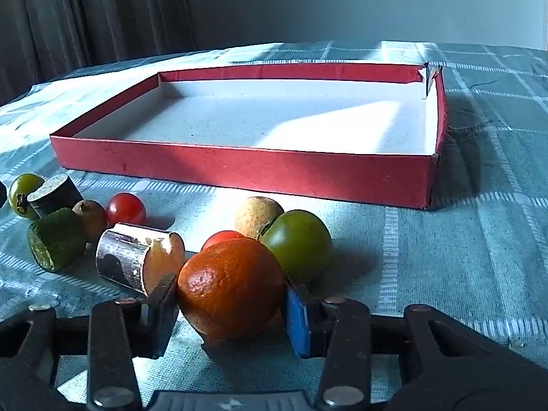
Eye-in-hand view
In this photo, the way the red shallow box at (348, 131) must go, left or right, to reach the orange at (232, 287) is left.
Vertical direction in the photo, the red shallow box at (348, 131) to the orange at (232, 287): down.
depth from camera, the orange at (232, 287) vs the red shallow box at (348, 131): closer
